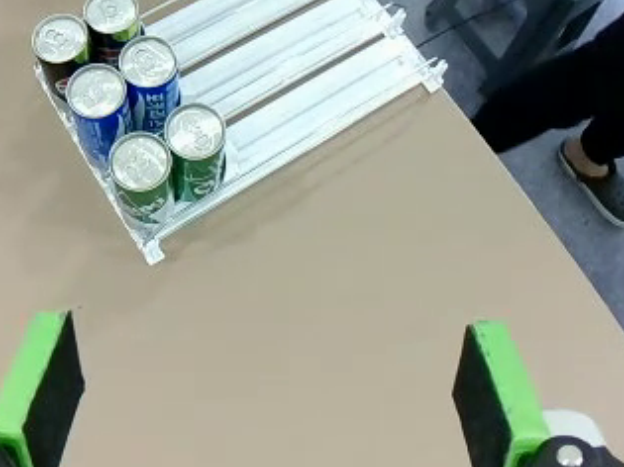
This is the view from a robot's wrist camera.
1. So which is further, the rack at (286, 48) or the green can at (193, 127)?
The rack
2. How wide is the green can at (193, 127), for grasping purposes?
45 millimeters
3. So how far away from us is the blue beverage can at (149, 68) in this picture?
610 millimeters
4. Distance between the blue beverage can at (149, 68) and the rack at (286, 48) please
217 millimeters
